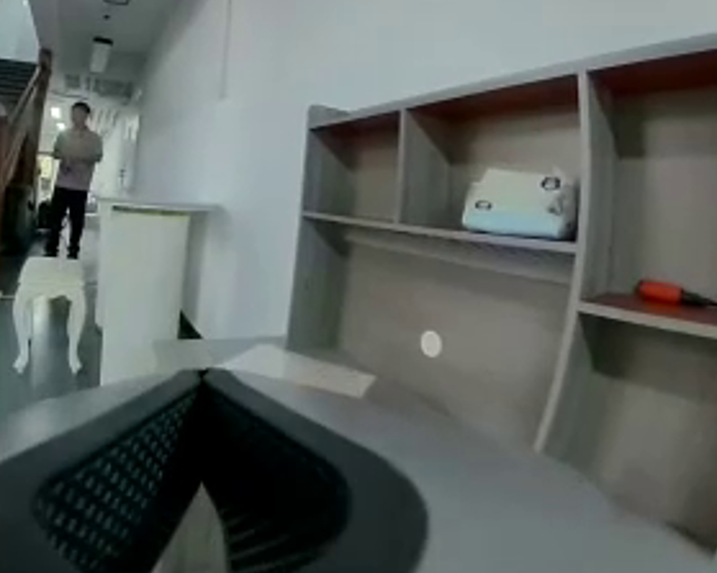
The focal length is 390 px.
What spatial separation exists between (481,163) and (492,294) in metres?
0.229

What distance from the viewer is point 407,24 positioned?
800 millimetres

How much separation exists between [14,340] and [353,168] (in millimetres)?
1799

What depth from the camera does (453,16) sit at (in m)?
0.707

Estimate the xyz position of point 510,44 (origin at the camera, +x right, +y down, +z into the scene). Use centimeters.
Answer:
(30.0, -40.1, 63.5)

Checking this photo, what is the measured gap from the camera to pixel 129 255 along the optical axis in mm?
1200

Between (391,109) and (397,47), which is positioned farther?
(397,47)

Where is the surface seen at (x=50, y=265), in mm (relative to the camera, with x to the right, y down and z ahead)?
(-1295, -17, 1340)

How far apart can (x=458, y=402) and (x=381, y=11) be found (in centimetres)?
88.9

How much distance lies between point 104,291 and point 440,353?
1112 millimetres

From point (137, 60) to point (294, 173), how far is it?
11.354 feet

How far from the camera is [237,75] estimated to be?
5.075 feet

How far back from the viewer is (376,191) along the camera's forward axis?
0.921 meters

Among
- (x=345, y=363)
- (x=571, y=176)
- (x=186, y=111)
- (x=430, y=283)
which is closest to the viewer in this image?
(x=571, y=176)

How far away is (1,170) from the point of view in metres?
1.744

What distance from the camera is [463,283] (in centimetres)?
76.4

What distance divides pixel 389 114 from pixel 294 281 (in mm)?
453

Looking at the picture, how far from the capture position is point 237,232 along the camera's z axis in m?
1.557

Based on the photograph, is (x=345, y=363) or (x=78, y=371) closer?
(x=345, y=363)

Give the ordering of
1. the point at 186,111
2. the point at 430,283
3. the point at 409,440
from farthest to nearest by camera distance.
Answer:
the point at 186,111 → the point at 430,283 → the point at 409,440

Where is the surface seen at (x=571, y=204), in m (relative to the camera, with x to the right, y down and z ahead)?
(0.284, -0.092, 0.518)

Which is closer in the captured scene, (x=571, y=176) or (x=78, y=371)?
(x=571, y=176)

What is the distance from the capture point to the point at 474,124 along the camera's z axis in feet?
2.339
